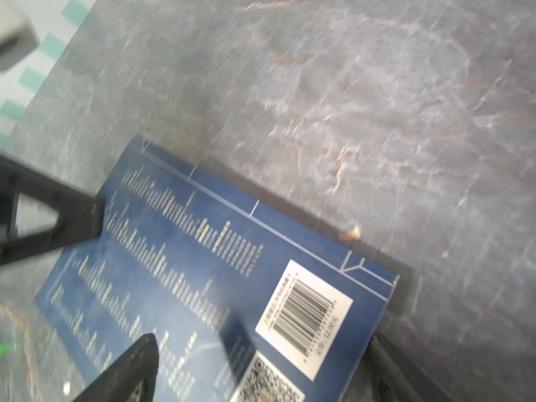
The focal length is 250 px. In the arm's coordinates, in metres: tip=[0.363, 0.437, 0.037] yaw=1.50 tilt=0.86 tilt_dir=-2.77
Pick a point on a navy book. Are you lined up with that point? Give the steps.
Navy book: at (259, 304)
Going straight down, the gripper lands at: (273, 348)
Error right in the image ≈ -0.007 m
Error up in the image ≈ 0.016 m
Image right, in the arm's axes = (cos(yaw), sin(yaw)) = (cos(1.50), sin(1.50)) = (0.071, 0.997)
Image up, in the arm's axes = (-sin(yaw), cos(yaw)) = (-0.997, 0.071)
Move = error right × image right + error up × image up = -0.007 × (0.071, 0.997) + 0.016 × (-0.997, 0.071) = (-0.016, -0.006) m
Goal = tip + move = (0.363, 0.437) + (-0.016, -0.006) = (0.347, 0.431) m
Length of the move = √((-0.016)² + (-0.006)²) = 0.017 m
Lined up (within 0.02 m)? 0.017 < 0.02, so yes
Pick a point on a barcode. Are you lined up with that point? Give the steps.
Barcode: at (306, 307)
Going straight down, the gripper lands at: (273, 348)
Error right in the image ≈ 0.014 m
Error up in the image ≈ 0.015 m
Image right, in the arm's axes = (cos(yaw), sin(yaw)) = (cos(1.50), sin(1.50)) = (0.071, 0.997)
Image up, in the arm's axes = (-sin(yaw), cos(yaw)) = (-0.997, 0.071)
Move = error right × image right + error up × image up = 0.014 × (0.071, 0.997) + 0.015 × (-0.997, 0.071) = (-0.014, 0.015) m
Goal = tip + move = (0.363, 0.437) + (-0.014, 0.015) = (0.349, 0.452) m
Length of the move = √((-0.014)² + 0.015²) = 0.021 m
Lined up (within 0.02 m)? 0.021 ≥ 0.02, so no
